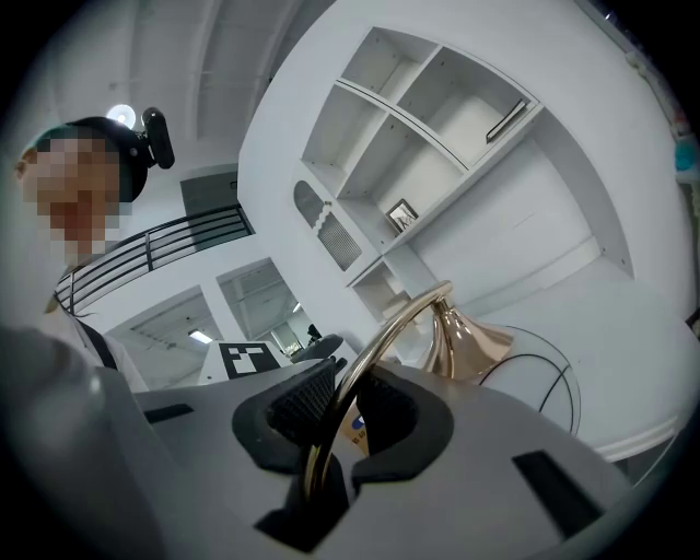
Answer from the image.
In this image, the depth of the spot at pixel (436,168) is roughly 565 millimeters.
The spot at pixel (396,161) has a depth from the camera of 655 millimeters.
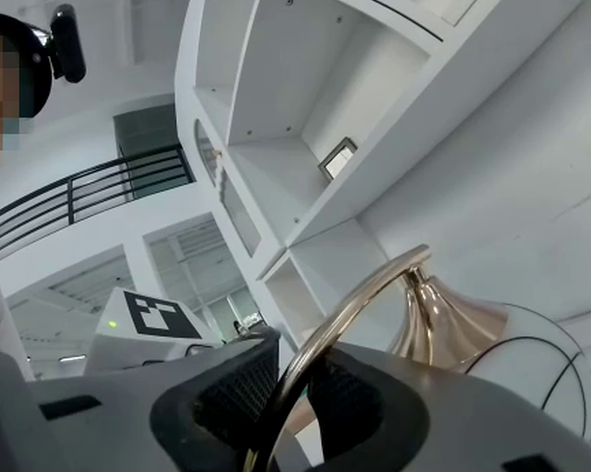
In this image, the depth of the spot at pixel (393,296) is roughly 483 millimeters.
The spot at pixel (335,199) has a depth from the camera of 300 millimeters.
